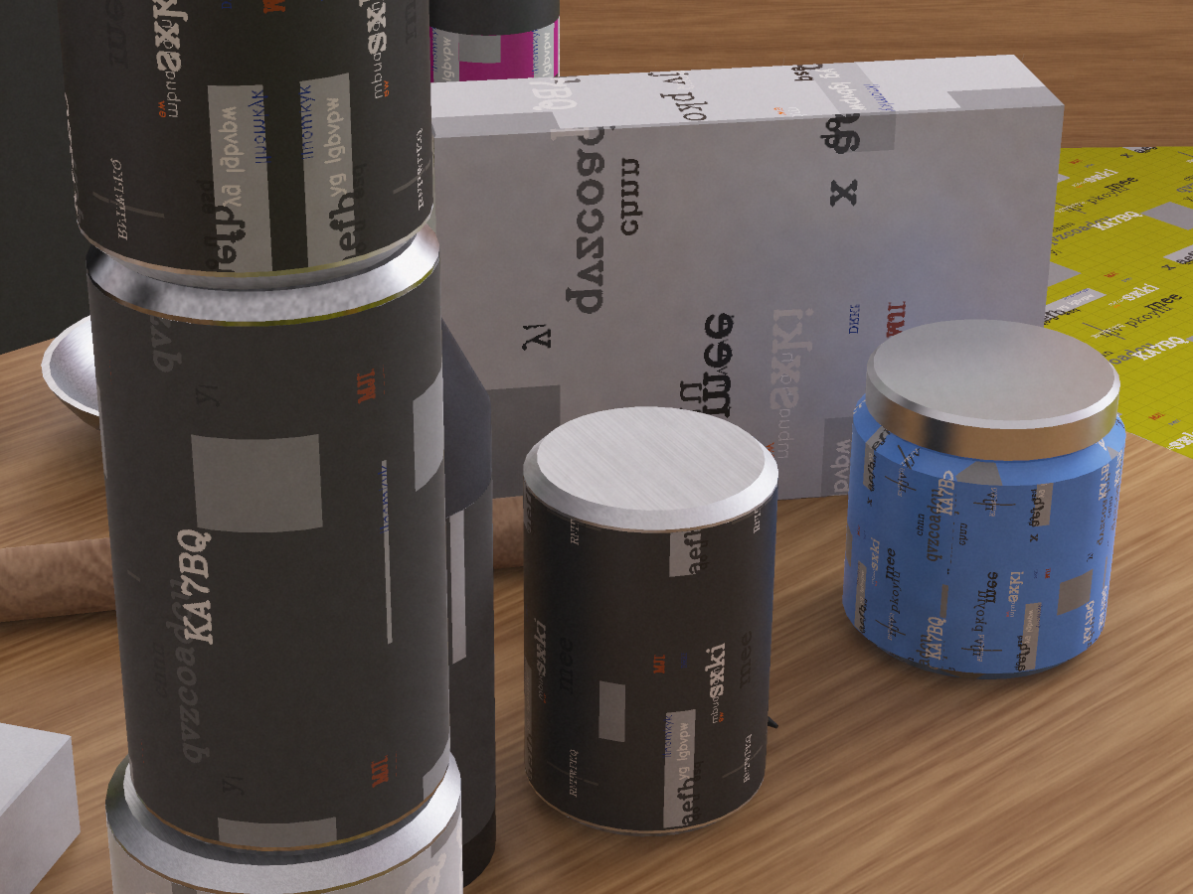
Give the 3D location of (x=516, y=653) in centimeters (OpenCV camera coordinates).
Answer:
(-2.7, 6.9, 86.3)

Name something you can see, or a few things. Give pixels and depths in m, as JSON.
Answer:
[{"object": "can", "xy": [278, 547], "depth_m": 0.480}, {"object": "jar", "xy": [983, 498], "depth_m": 0.814}]

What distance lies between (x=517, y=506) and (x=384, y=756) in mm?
395

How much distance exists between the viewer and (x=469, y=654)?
715mm

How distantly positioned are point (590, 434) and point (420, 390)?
27.9 cm

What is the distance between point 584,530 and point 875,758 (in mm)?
143

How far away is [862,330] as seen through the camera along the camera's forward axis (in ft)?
3.066

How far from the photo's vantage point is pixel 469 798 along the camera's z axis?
736 millimetres

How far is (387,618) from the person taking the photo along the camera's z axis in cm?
49.7

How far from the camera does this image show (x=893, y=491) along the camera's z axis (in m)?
0.830

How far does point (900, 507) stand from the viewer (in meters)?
0.830

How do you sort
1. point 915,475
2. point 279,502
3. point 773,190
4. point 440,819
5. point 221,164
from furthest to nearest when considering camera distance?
point 773,190 → point 915,475 → point 440,819 → point 279,502 → point 221,164

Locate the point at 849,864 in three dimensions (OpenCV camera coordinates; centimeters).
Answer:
(7.4, 12.2, 75.9)

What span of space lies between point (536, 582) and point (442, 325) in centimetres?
9.5

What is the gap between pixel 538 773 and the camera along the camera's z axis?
2.553 feet

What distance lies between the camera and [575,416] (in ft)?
3.051

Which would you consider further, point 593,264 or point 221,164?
point 593,264

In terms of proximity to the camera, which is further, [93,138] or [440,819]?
[440,819]
